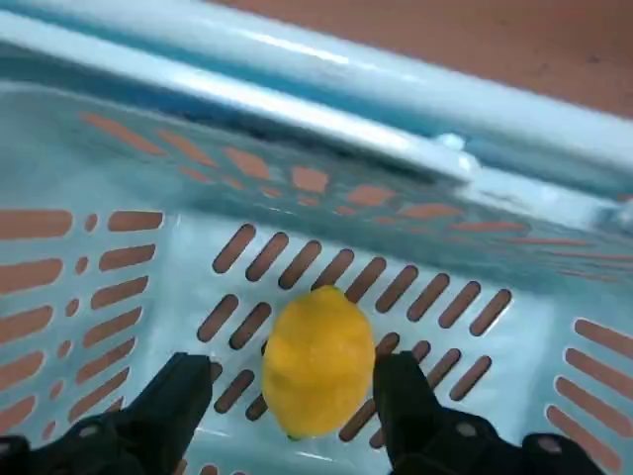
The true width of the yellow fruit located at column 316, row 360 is 63 millimeters.
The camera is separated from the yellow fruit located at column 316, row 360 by 195 millimeters.
